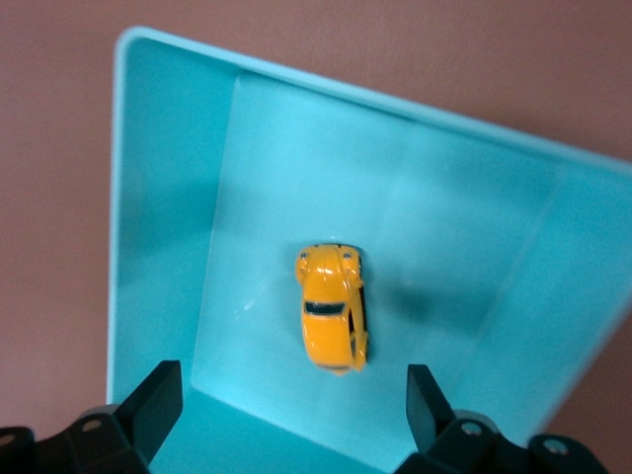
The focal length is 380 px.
Prompt: Where does the car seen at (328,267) sit relative to the end effector, in its frame, along all three axes in millimeters? Reply in plain English.
Response: 17 mm to the right, 34 mm up and 110 mm forward from the fingertips.

Prompt: How far does the hand have to reach forward to get level with the turquoise bin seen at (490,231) in millimeters? Reply in plain English.
Response: The turquoise bin is 91 mm ahead.

Prompt: Please state the horizontal and vertical adjustment that aligns the gripper's axis with the turquoise bin. Report lengths in millimeters. Reply in plain English.
Response: You'd go 122 mm to the right and 61 mm up.

